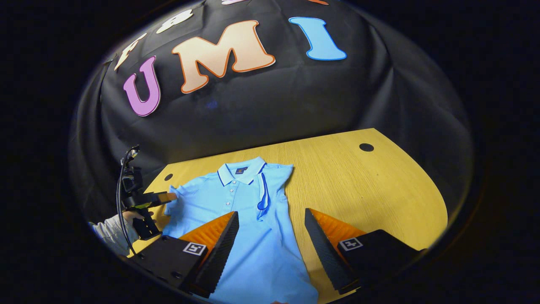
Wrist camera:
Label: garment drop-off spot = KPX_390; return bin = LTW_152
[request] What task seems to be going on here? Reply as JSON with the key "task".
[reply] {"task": "handling or folding a shirt laid on a table"}
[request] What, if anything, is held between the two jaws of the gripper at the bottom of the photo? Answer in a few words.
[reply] Nothing; the jaws are open
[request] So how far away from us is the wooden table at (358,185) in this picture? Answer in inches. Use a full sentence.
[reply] By my estimate, the wooden table at (358,185) is 10.9 inches from the camera.
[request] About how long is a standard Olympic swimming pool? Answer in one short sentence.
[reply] A standard Olympic swimming pool is 50 metres long.
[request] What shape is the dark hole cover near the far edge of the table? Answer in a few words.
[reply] Round
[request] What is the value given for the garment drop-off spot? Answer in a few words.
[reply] KPX_390
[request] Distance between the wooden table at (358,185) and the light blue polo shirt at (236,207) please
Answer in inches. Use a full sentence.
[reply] The real-world distance between the wooden table at (358,185) and the light blue polo shirt at (236,207) is approximately 12.4 inches.
